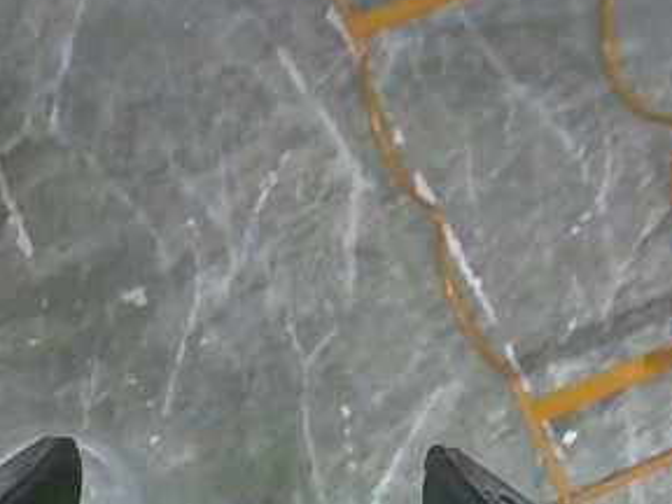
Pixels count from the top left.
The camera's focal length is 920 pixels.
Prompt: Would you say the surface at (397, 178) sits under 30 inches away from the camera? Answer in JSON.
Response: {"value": true}

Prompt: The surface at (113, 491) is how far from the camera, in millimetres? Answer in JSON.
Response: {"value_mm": 323}

